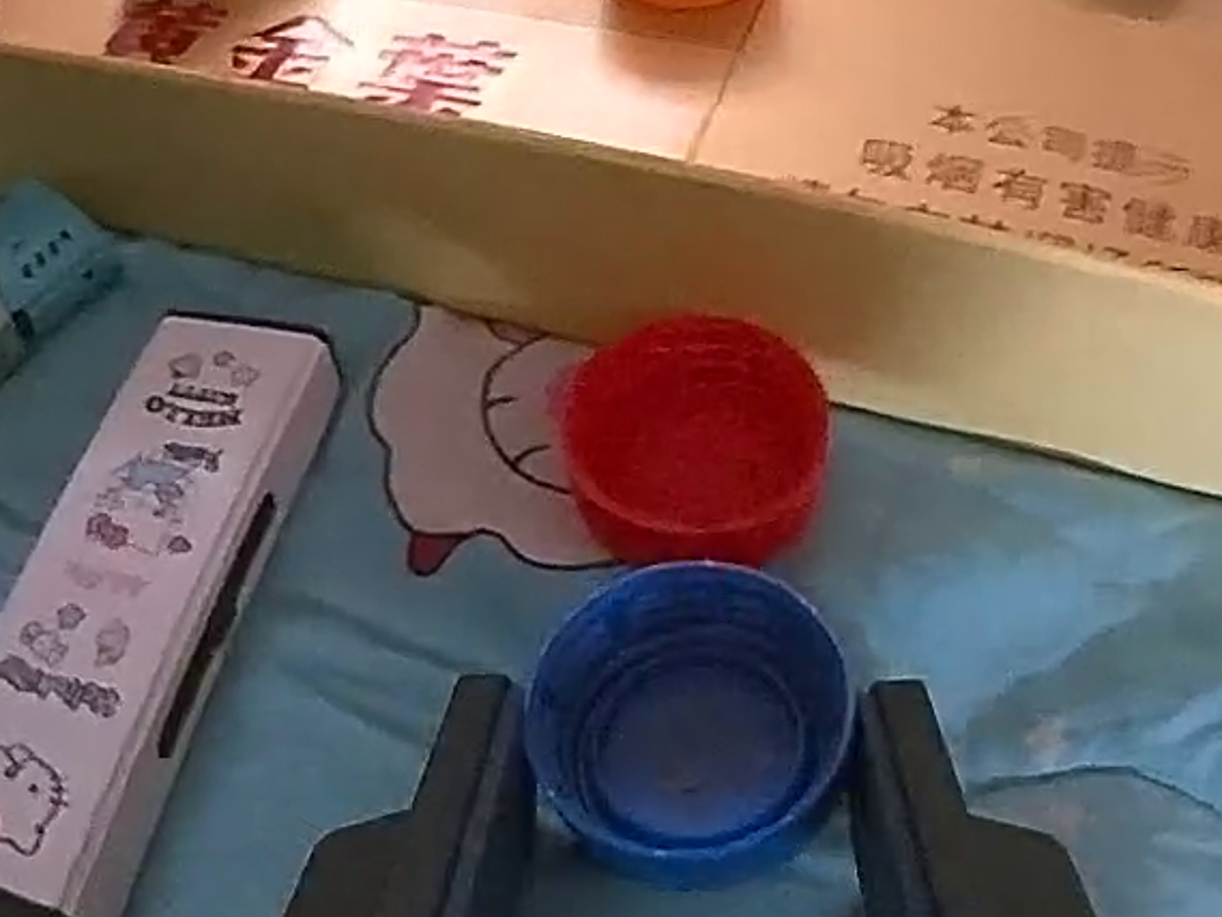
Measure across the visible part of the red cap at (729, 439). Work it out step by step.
True span: about 3.1 cm
Endpoints: (555, 439), (830, 439)
Span in pixels = 830 - 555 = 275 px
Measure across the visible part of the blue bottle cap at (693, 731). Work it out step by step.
True span: about 3.0 cm
Endpoints: (639, 568), (741, 874)
Span in pixels = sqrt((741 - 639)^2 + (874 - 568)^2) = 323 px
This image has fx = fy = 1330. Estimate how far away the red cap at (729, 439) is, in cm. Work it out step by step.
Distance from the camera = focal length * true span / span in pixels = 1330 * 3.1 / 275 = 15.0 cm
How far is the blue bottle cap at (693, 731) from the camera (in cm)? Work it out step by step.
Distance from the camera = focal length * true span / span in pixels = 1330 * 3.0 / 323 = 12.4 cm
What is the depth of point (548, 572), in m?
0.147
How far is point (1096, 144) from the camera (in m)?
0.194
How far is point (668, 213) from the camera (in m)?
0.147
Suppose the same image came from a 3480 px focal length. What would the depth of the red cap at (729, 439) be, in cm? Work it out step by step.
Distance from the camera = focal length * true span / span in pixels = 3480 * 3.1 / 275 = 39.2 cm
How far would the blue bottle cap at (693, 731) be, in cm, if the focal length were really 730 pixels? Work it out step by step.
Distance from the camera = focal length * true span / span in pixels = 730 * 3.0 / 323 = 6.8 cm
